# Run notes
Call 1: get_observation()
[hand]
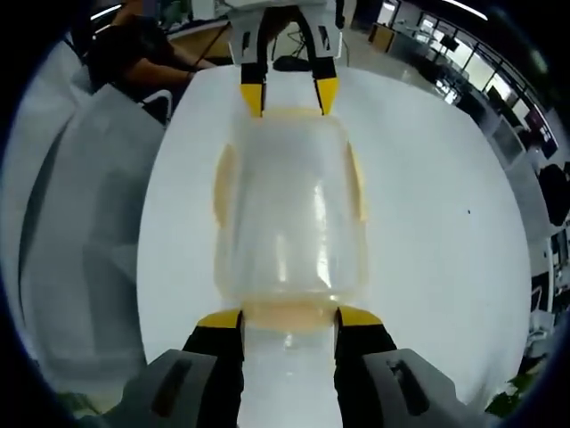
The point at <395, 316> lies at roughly 18.7 cm from the camera.
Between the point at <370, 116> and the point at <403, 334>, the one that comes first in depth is the point at <403, 334>.
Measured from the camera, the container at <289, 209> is 18.3 cm away.
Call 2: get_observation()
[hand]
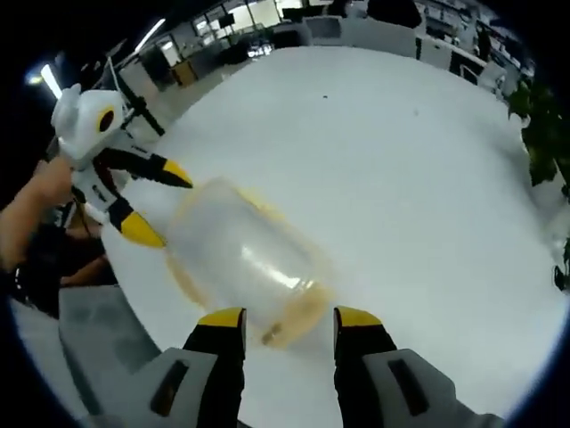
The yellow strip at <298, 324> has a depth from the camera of 18.0 cm.
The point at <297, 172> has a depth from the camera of 27.0 cm.
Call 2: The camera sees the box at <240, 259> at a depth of 22.9 cm.
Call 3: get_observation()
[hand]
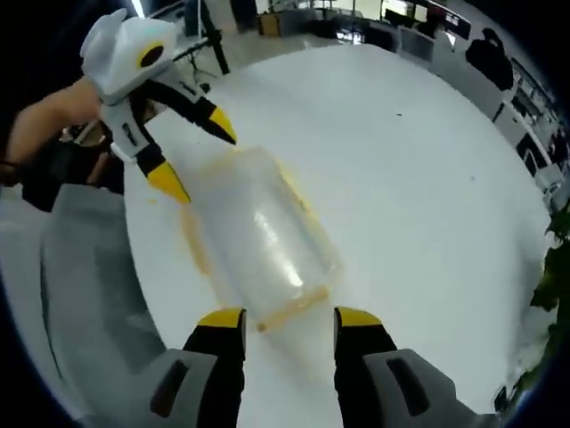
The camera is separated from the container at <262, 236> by 23.1 cm.
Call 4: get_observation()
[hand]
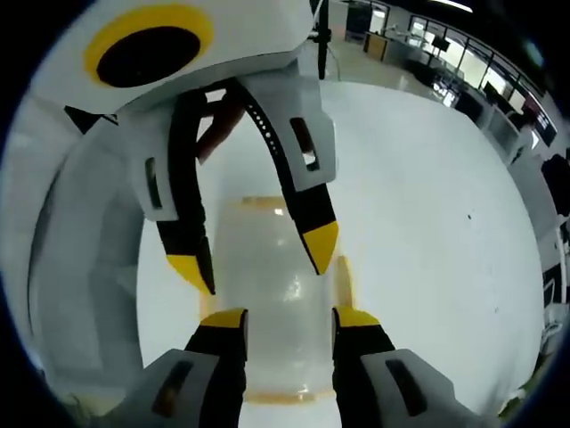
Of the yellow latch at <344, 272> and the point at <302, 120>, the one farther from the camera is the yellow latch at <344, 272>.
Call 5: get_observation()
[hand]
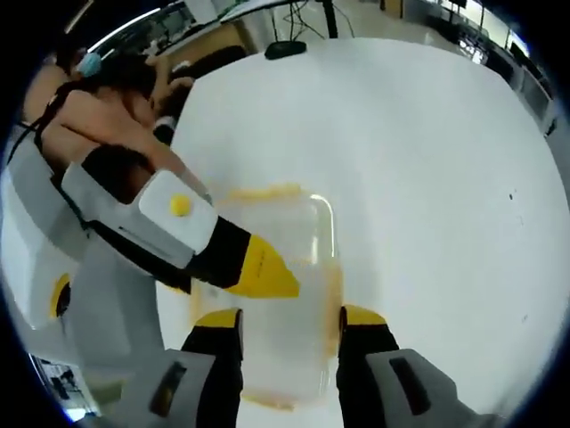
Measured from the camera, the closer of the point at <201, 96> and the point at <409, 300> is the point at <409, 300>.
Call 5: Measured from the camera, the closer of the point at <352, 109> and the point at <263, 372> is the point at <263, 372>.
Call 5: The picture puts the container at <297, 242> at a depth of 19.9 cm.
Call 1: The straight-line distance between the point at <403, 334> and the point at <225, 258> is 24.2 cm.
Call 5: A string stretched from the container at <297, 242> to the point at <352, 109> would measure 20.6 cm.
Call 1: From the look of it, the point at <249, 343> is 17.0 cm from the camera.
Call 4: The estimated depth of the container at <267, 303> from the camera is 19.5 cm.
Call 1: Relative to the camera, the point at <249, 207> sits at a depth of 18.8 cm.
